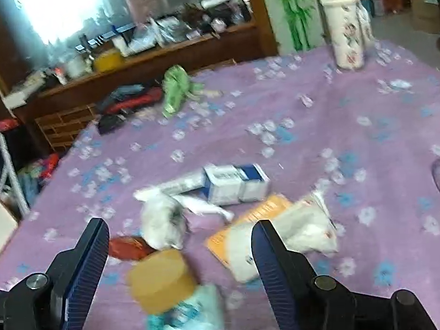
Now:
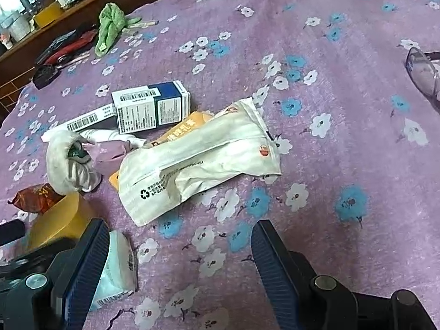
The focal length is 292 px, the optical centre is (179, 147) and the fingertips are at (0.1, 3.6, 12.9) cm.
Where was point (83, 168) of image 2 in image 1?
[176, 228]
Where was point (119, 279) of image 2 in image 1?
[214, 321]
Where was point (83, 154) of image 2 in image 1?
[180, 218]
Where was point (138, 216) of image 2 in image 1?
[241, 277]
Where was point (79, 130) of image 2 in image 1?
[171, 195]
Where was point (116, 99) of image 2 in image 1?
[210, 175]
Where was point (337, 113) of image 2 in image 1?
[380, 208]
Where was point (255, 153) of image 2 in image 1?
[322, 235]
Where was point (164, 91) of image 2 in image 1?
[249, 175]
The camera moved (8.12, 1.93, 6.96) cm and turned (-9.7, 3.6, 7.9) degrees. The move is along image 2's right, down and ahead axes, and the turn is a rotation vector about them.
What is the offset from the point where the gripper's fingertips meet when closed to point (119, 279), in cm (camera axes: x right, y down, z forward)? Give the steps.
Same point in image 1: (214, 321)
Lens distortion: too large to triangulate
Depth by eye ≈ 18.6 cm
Right of the camera ≈ -4.2 cm
Down from the camera ≈ 9.2 cm
Offset = (right, down, depth) − fingertips = (-4.2, 9.2, 18.6) − (0.1, 3.6, 12.9) = (-4.3, 5.6, 5.7) cm
Is that point where the fingertips would close? no
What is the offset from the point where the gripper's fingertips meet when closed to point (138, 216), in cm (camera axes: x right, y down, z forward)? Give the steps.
Same point in image 1: (241, 277)
Lens distortion: too large to triangulate
Depth by eye ≈ 19.3 cm
Right of the camera ≈ -2.8 cm
Down from the camera ≈ 4.7 cm
Offset = (right, down, depth) − fingertips = (-2.8, 4.7, 19.3) − (0.1, 3.6, 12.9) = (-2.9, 1.1, 6.4) cm
Is that point where the fingertips would close? no
